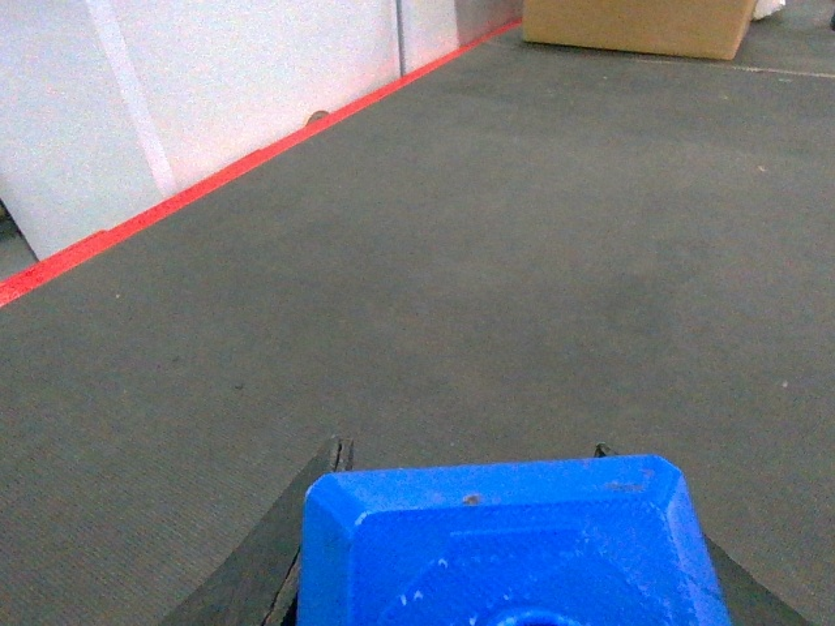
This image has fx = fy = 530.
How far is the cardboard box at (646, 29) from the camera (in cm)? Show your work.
Physical size ≈ 46.4 cm
Edge pixels: (523, 29), (746, 29)
Size in pixels = 746 − 523 = 223 px
Distance = focal length × physical size ÷ size in pixels = 530 × 46.4 ÷ 223 = 110.3 cm
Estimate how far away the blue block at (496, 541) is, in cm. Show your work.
Physical size ≈ 4.7 cm
Edge pixels: (303, 541), (702, 541)
Size in pixels = 702 − 303 = 399 px
Distance = focal length × physical size ÷ size in pixels = 530 × 4.7 ÷ 399 = 6.2 cm
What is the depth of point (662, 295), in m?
0.476
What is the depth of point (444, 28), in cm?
116.0
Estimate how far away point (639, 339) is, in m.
0.431
